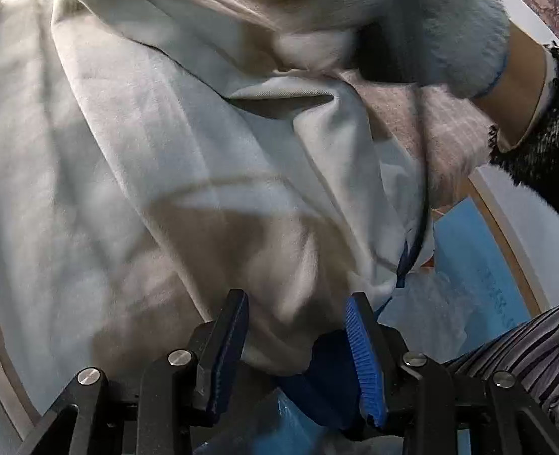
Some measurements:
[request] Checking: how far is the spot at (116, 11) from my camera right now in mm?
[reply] 134 millimetres
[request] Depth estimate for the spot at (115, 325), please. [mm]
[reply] 111 millimetres
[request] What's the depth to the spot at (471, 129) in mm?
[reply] 381 millimetres
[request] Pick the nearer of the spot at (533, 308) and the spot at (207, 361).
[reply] the spot at (207, 361)
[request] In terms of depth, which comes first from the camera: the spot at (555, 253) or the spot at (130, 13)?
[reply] the spot at (130, 13)
